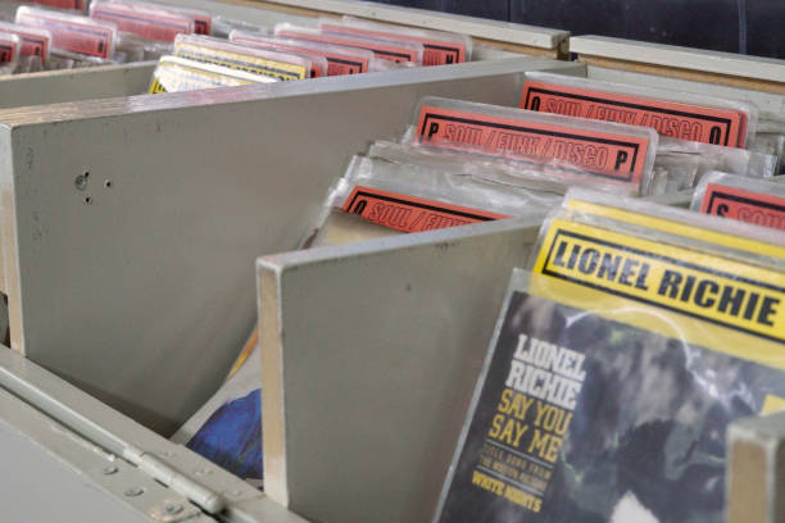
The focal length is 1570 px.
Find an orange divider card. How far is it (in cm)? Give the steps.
Position in the image: (535, 141)
Endpoints: (420, 123), (645, 159)
Size in the image = sqrt((645 - 420)^2 + (159 - 123)^2) = 228 px
Physical size ≈ 16.5 cm
Distance from the camera = focal length * physical size / size in the image = 1570 * 16.5 / 228 = 113.6 cm
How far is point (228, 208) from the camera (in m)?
1.095
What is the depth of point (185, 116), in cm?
105.5
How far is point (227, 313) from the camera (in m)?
1.128
